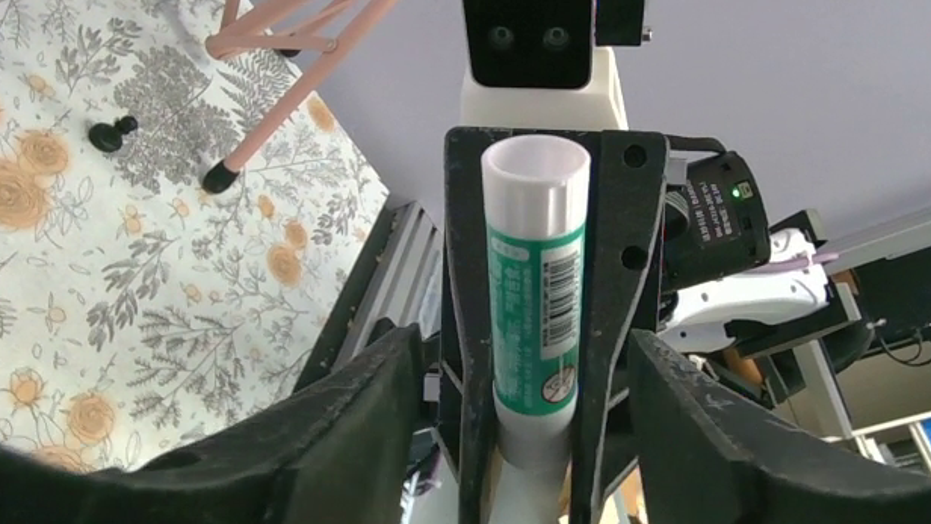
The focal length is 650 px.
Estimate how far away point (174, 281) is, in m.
0.464
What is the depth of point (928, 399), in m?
4.125
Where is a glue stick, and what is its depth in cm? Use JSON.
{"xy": [534, 163], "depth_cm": 11.8}
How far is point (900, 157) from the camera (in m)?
0.763
